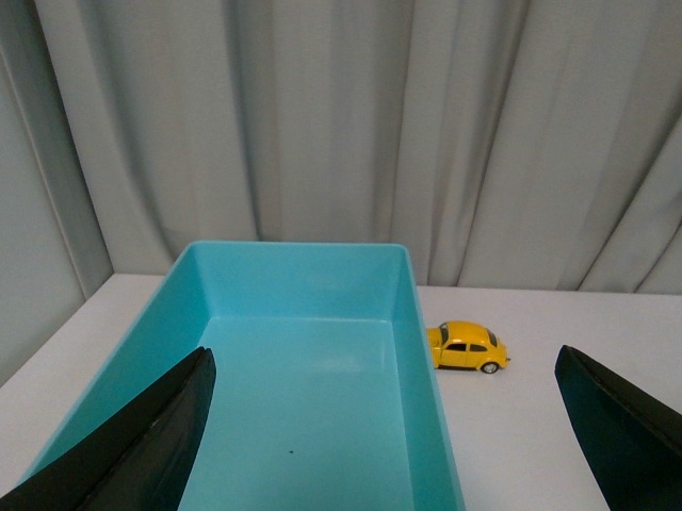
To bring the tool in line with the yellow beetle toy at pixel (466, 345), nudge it right.
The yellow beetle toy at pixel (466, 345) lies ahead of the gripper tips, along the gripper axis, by 10.1 inches.
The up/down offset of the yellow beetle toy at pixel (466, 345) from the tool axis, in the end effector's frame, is 8.7 inches down.
